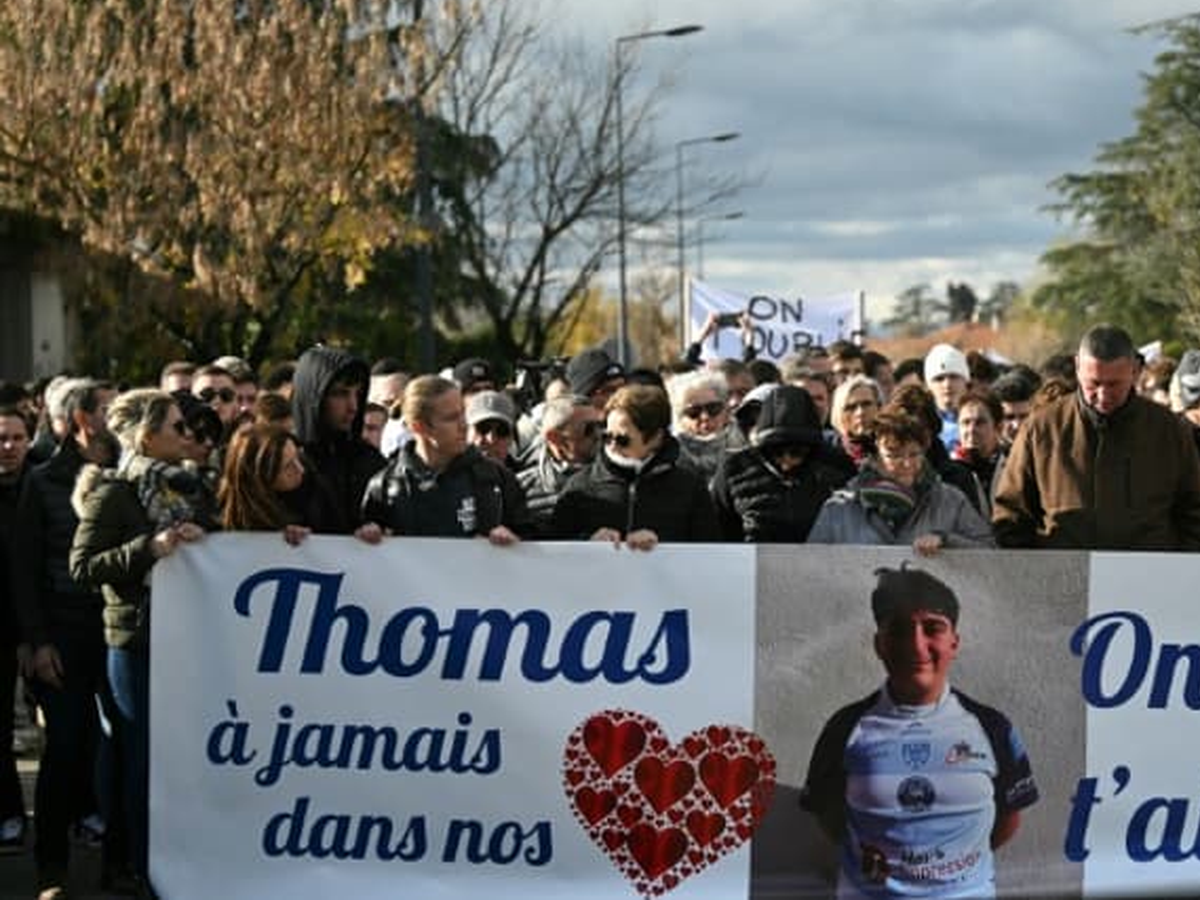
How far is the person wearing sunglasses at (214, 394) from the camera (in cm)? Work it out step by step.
Edge pixels: (195, 372), (236, 420)
Real size ≈ 33.3 cm
Apparent size = sqrt((236 - 195)^2 + (420 - 372)^2) = 63 px
Focal length ≈ 2190 px
Depth = focal length * real size / apparent size = 2190 * 33.3 / 63 = 1157.6 cm
